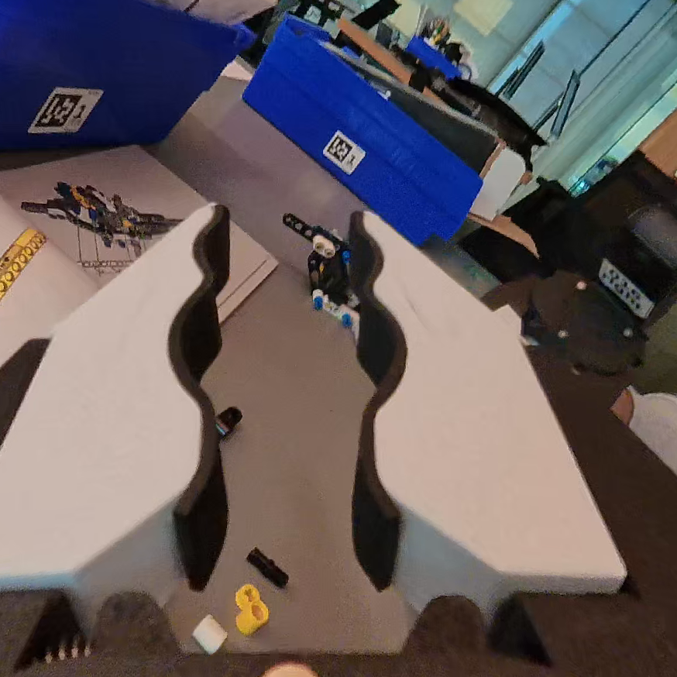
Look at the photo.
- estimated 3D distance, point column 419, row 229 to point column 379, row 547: 63.7 centimetres
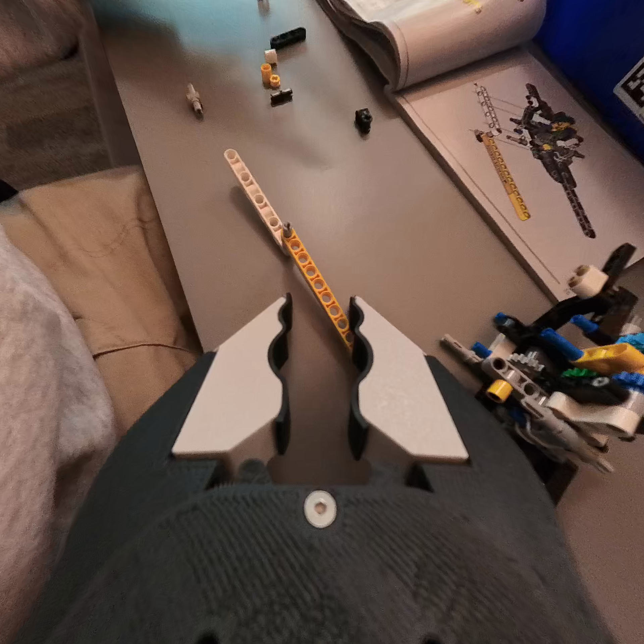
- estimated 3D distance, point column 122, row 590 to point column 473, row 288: 18.5 centimetres
